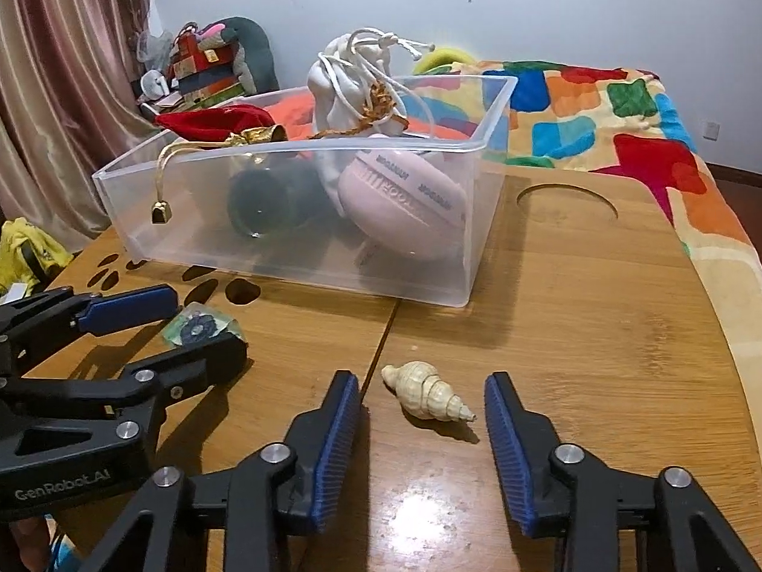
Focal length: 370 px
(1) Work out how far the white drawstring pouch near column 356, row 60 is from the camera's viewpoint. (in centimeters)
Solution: 16.2
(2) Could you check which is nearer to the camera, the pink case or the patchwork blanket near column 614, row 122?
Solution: pink case
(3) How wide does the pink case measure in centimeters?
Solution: 5.0
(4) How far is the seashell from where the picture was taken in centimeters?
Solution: 12.0
